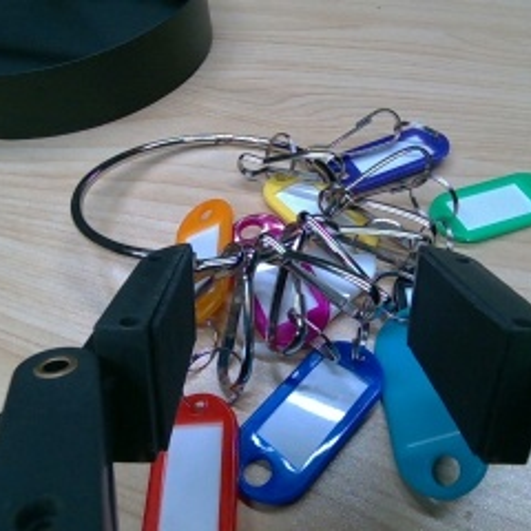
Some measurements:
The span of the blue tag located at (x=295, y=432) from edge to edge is 0.022 m.
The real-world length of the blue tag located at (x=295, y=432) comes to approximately 0.047 m.
